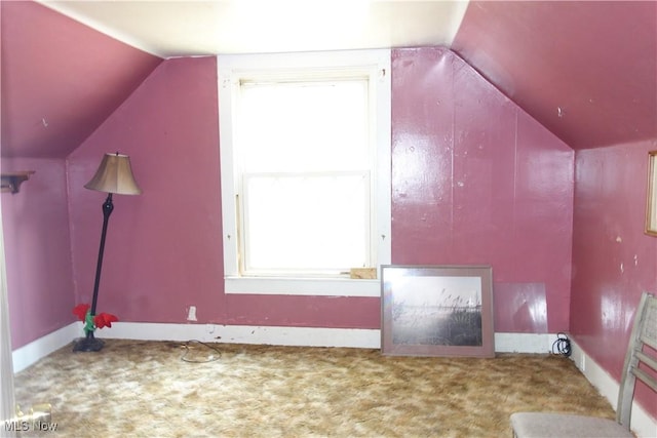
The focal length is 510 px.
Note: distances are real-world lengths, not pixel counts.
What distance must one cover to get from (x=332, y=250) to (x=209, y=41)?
161cm

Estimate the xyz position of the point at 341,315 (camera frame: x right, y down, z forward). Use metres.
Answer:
(0.09, 0.69, 3.68)

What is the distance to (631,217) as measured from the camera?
2471 millimetres

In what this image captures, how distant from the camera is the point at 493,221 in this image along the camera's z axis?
11.4 feet

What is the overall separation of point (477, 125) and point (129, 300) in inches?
111

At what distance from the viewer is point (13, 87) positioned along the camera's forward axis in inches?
102

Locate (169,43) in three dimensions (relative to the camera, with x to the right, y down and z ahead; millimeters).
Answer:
(-991, -1096, 3213)

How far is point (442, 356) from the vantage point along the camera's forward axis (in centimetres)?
343

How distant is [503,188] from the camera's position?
11.3ft

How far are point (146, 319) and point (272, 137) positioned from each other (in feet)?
5.47

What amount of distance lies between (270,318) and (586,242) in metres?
2.17

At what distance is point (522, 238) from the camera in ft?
11.3

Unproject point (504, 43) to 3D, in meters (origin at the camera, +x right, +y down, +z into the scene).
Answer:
(0.84, -0.84, 2.46)

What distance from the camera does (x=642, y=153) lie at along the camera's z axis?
2332 millimetres

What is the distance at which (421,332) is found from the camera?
349 centimetres

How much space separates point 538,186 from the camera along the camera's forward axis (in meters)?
3.41

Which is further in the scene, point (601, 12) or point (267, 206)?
point (267, 206)

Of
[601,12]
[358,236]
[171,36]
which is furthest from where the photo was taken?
[358,236]

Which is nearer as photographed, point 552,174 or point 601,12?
point 601,12

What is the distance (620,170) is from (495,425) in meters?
1.42

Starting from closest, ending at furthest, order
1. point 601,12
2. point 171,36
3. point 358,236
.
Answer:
point 601,12 → point 171,36 → point 358,236

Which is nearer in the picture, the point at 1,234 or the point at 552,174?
the point at 1,234

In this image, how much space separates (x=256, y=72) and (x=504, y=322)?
243 cm
